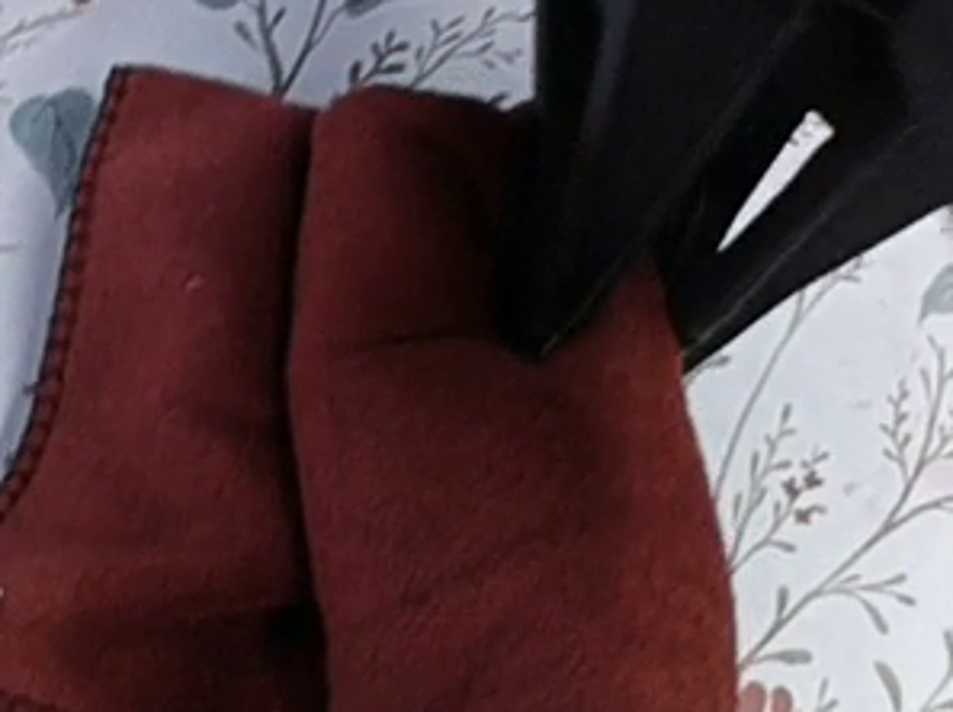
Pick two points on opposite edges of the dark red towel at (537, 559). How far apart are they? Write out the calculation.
True size ≈ 5.7 cm
Opposite edges: (316, 579), (718, 543)
Apparent size = √((718 − 316)² + (579 − 543)²) = 404 px
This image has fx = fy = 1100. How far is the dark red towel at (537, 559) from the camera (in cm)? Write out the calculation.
Distance from the camera = focal length × true size / apparent size = 1100 × 5.7 / 404 = 15.5 cm
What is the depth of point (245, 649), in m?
0.155
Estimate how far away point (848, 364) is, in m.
0.225
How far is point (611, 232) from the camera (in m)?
0.150
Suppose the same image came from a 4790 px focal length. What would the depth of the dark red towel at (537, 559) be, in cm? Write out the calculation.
Distance from the camera = focal length × true size / apparent size = 4790 × 5.7 / 404 = 67.6 cm
